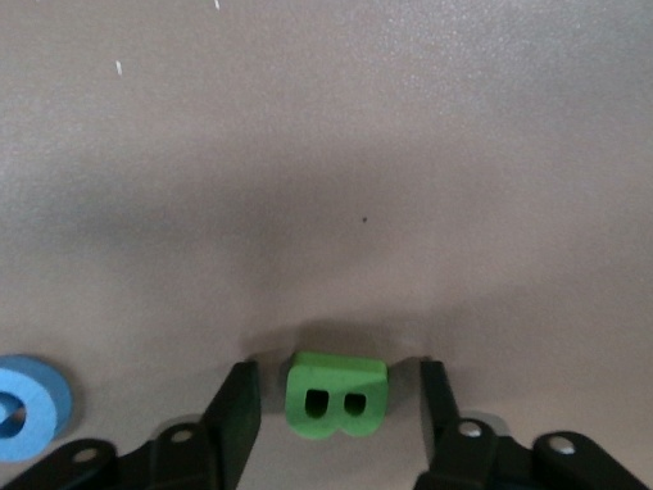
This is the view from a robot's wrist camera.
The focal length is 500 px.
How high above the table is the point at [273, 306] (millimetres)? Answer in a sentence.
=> It's 0 millimetres up.
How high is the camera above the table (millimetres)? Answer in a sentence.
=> It's 146 millimetres up.
